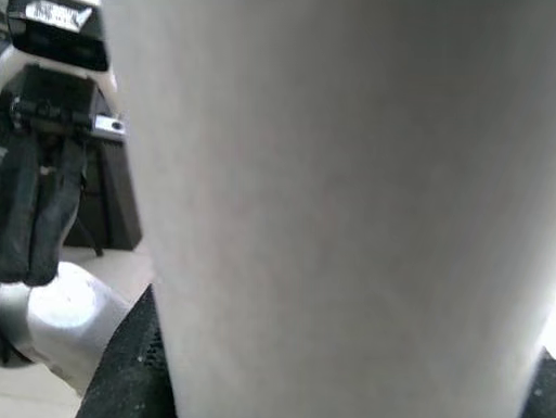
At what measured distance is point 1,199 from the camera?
197 millimetres

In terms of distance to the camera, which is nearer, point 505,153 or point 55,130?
point 505,153

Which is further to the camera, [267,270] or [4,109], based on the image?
[4,109]

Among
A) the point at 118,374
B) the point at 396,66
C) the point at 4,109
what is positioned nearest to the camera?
the point at 396,66

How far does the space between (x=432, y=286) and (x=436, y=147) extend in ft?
0.05

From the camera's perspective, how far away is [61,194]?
21.5 centimetres

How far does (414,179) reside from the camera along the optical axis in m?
0.04

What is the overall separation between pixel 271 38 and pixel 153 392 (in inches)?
2.00

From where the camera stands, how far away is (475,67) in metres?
0.04

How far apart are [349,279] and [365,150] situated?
0.049 feet

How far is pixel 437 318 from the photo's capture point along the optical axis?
5.1 centimetres

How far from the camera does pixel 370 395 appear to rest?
0.184 feet

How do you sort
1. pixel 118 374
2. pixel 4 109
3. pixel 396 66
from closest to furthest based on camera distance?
pixel 396 66
pixel 118 374
pixel 4 109

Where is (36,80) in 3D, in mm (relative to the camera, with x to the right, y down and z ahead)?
(-114, -60, 197)

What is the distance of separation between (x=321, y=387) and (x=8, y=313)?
0.35 meters

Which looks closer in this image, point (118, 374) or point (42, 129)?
point (118, 374)

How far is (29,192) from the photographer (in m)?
0.20

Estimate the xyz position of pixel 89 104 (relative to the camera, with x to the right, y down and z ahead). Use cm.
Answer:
(-9.5, -5.2, 21.3)

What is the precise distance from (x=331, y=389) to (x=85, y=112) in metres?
0.20

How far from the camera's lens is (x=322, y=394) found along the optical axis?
5.6cm

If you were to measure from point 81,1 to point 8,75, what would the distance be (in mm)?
55

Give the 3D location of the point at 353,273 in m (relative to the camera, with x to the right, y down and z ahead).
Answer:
(0.008, 0.007, 0.048)

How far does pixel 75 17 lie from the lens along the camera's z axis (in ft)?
0.58
